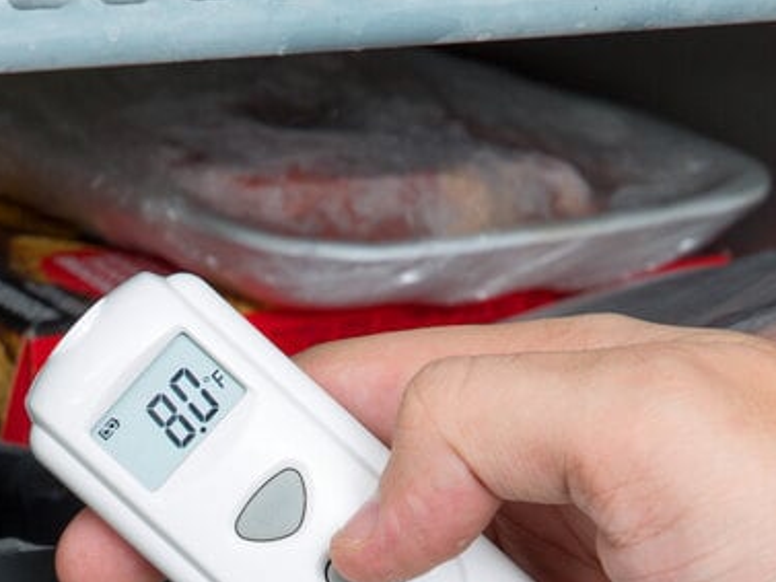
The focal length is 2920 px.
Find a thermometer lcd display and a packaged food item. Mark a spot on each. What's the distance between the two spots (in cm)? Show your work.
Thermometer lcd display: pixel (167, 412), depth ≈ 43.4 cm
Packaged food item: pixel (334, 173), depth ≈ 62.8 cm
Difference in the image plane ≈ 6.6 cm
Depth difference = 62.8 - 43.4 = 19.4 cm
Straight-line distance = √(difference in the image plane² + depth difference²) = √(6.6² + 19.4²) = 20.5 cm
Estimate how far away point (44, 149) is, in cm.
64.5
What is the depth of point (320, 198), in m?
0.621
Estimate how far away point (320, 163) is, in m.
0.633
